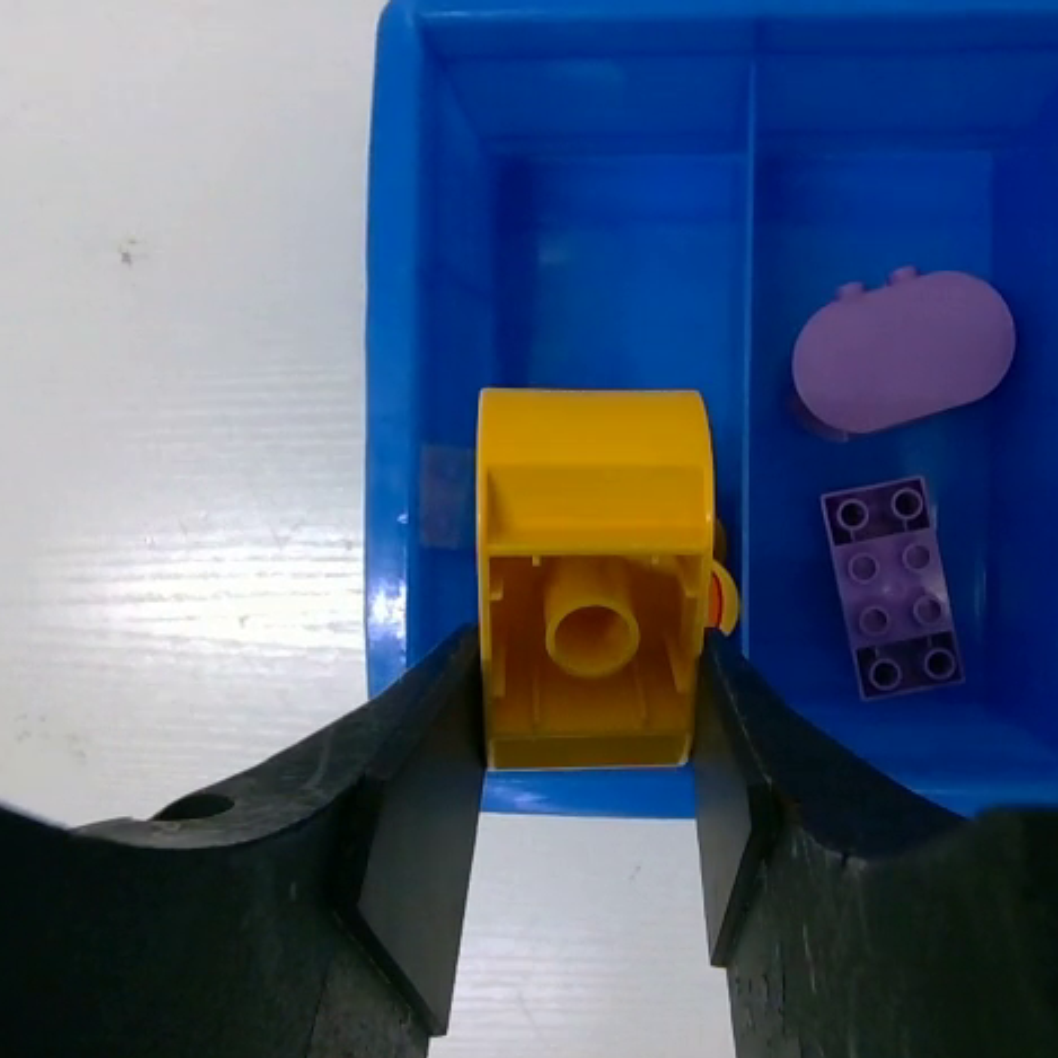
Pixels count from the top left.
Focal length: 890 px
Side to side, the width of the small purple brick at x=896, y=592 is about 1.2 inches.
The true length of the small purple brick at x=896, y=592, not its pixel size, is 2.5 inches.
Checking the blue tray against the yellow brick at x=587, y=531, the one with less depth is the yellow brick.
